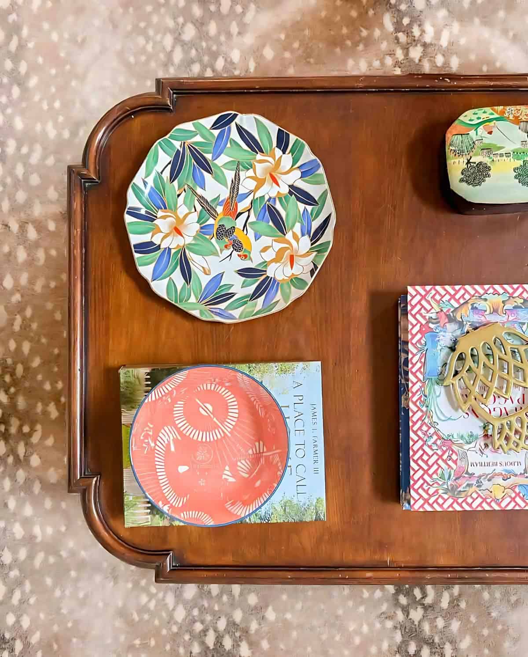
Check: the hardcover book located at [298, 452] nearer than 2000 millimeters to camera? Yes
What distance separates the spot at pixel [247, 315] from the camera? 106.9 centimeters
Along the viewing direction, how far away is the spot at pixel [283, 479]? 105.7 centimeters
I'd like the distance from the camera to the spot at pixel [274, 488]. 102.5 centimeters
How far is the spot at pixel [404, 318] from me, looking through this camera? 105.5 centimeters
